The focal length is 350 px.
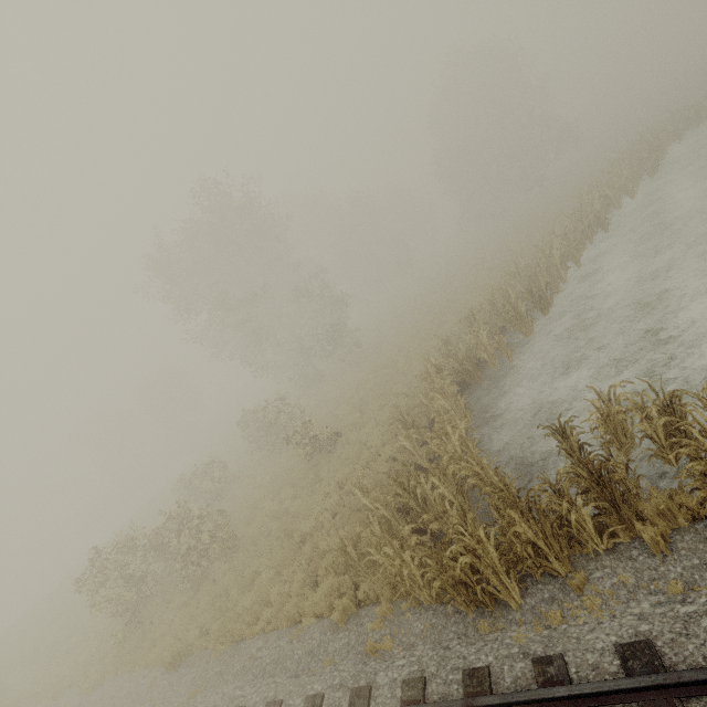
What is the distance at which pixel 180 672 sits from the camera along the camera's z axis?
9.44 meters

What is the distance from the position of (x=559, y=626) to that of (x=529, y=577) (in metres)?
0.94

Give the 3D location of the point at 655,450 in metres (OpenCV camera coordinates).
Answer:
(5.49, 1.76, 6.42)

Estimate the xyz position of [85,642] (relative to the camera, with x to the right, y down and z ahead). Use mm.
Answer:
(-11326, 12213, 14945)

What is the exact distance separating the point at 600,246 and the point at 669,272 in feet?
20.8

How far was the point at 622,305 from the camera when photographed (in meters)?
12.2

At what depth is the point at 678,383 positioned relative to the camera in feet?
26.6

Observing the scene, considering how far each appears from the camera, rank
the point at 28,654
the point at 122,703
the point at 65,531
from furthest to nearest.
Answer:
1. the point at 65,531
2. the point at 28,654
3. the point at 122,703

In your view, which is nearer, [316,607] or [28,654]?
[316,607]

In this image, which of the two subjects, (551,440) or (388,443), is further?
(388,443)

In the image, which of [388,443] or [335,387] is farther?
[335,387]

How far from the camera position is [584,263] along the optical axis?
56.4 ft

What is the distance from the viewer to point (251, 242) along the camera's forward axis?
2667 cm

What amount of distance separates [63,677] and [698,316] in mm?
25121

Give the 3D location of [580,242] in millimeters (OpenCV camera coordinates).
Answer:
(11670, -5707, 18172)

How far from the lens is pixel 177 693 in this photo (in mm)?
8812

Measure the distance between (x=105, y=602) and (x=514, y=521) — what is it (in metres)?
14.7

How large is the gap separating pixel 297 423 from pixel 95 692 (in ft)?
35.1

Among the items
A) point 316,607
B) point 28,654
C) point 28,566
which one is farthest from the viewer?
point 28,566
